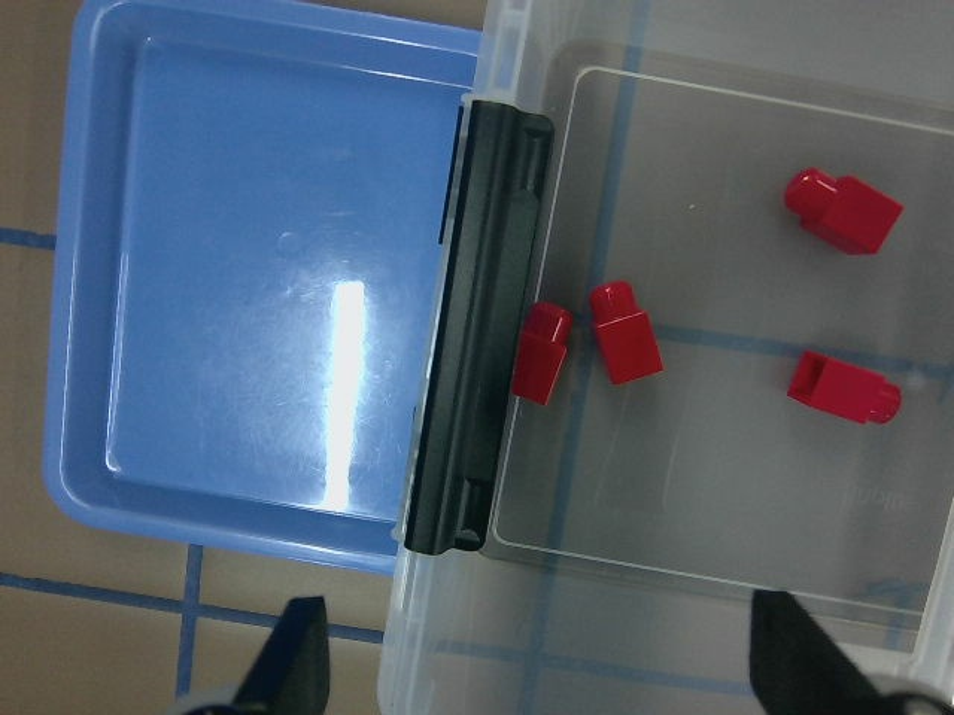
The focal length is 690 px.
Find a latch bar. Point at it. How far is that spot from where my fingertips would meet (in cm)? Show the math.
Where the fingertips would meet: pixel (534, 607), depth ≈ 16.0 cm
Latch bar: pixel (477, 329), depth ≈ 27.3 cm
Forward = object depth - fingertip depth = 27.3 - 16.0 = 11.3 cm
Right of the fingertips ≈ -1.4 cm
Down from the fingertips ≈ -6.9 cm
Distance = √(forward² + right² + down²) = √(11.3² + (-1.4)² + (-6.9)²) = 13.3 cm
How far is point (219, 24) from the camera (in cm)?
40.8
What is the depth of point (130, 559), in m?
0.48
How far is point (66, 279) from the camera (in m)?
0.42
